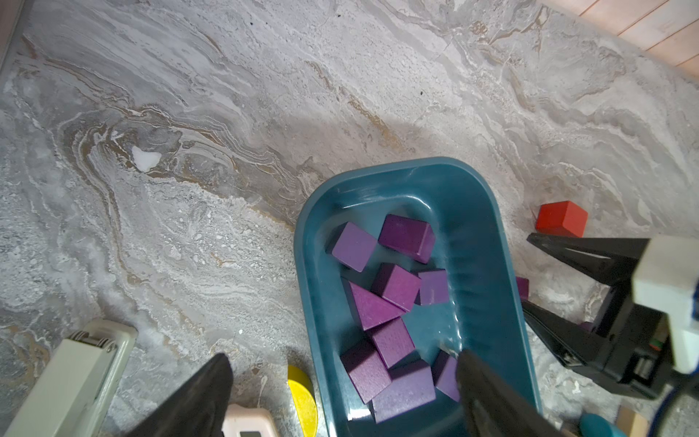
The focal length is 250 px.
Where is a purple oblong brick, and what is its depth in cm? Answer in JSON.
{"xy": [406, 235], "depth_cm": 22.8}
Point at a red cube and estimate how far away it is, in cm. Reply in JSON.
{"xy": [561, 219], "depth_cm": 25.8}
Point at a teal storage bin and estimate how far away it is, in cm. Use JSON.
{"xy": [433, 190], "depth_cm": 23.2}
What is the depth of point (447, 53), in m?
0.272
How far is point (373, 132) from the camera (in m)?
0.245
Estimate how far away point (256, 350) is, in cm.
20.6
